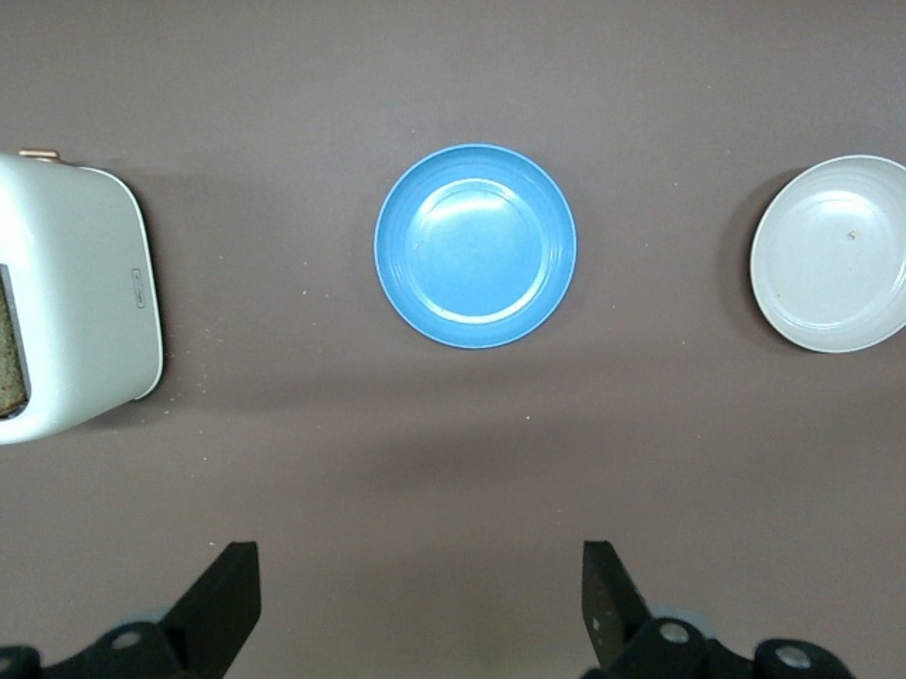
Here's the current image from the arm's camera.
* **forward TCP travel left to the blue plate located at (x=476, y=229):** 403 millimetres
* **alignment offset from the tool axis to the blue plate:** right: 28 millimetres, up: 144 millimetres
